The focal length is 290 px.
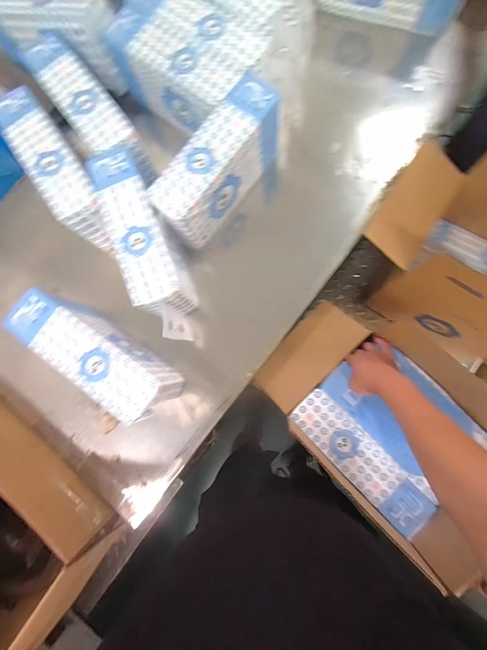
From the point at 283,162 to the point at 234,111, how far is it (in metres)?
0.294

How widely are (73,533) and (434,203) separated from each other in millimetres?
1034

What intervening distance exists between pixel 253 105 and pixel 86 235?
431 millimetres

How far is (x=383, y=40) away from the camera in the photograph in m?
0.755

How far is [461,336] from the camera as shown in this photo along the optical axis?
703 millimetres

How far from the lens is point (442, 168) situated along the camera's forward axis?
0.628 m

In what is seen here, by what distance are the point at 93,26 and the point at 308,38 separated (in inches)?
18.60

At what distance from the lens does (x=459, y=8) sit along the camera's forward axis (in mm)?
671

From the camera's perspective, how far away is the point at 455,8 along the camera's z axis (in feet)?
2.183

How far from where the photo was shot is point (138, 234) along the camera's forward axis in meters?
0.538

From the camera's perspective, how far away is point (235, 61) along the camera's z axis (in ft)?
1.886

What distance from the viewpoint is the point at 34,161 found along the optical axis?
58.2 centimetres

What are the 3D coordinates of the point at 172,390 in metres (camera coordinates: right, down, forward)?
(-0.143, 0.132, 0.582)

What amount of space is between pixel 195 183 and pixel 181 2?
420 mm

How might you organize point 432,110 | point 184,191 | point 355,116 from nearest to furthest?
point 184,191
point 432,110
point 355,116

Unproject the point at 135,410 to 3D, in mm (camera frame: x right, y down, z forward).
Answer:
(-187, 148, 496)

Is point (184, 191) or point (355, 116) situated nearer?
point (184, 191)

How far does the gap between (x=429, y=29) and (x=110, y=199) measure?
0.865 m

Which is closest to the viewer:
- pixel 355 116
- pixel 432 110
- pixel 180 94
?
pixel 180 94

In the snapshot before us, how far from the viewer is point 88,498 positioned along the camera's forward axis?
0.616m

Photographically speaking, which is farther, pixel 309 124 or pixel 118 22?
pixel 309 124

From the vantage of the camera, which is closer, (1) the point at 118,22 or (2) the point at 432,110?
(1) the point at 118,22

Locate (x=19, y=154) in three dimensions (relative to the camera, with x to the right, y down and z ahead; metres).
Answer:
(-0.453, -0.345, 0.584)
